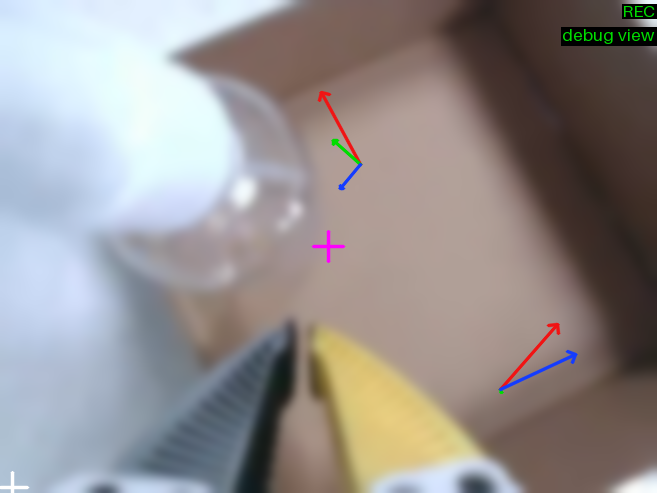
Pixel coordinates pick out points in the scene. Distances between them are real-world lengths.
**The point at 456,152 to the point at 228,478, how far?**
approx 14.7 centimetres

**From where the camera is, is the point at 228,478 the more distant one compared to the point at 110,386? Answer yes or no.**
no

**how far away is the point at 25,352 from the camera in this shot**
16.9 centimetres.

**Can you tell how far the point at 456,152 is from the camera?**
Maybe 18.4 centimetres.

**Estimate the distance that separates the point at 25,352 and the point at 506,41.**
Straight line: 22.3 centimetres.

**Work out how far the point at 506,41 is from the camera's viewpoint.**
Around 19.3 centimetres.

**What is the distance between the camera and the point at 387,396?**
9.6 centimetres.

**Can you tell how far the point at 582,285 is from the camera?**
Its depth is about 18.5 centimetres.

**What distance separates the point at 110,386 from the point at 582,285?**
Estimated: 18.5 centimetres.

